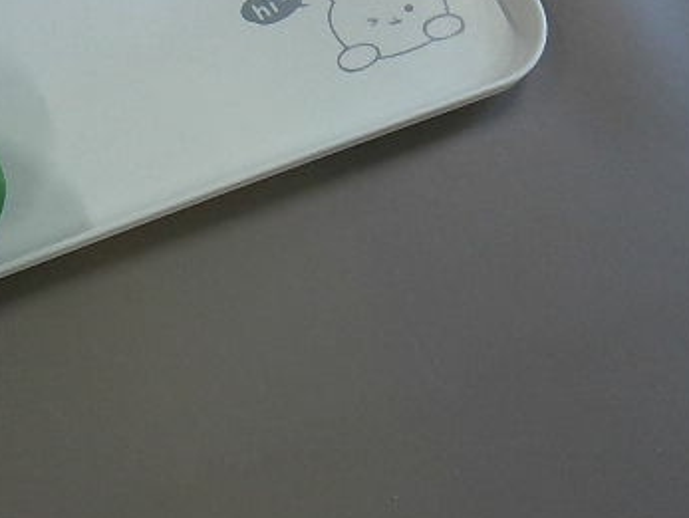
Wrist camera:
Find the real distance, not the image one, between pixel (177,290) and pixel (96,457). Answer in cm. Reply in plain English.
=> ~7 centimetres
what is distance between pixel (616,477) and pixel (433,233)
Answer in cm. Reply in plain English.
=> roughly 12 centimetres
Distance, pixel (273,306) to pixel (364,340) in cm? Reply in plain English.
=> Around 4 centimetres.
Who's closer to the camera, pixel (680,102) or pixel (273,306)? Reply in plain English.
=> Pretty sure it's pixel (273,306).
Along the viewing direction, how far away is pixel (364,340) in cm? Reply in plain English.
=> Approximately 36 centimetres.
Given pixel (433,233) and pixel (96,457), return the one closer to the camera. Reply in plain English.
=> It looks like pixel (96,457) is nearer.
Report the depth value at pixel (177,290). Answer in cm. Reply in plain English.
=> The camera is 36 centimetres from pixel (177,290).
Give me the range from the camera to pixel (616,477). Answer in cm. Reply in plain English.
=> Its depth is about 35 centimetres.
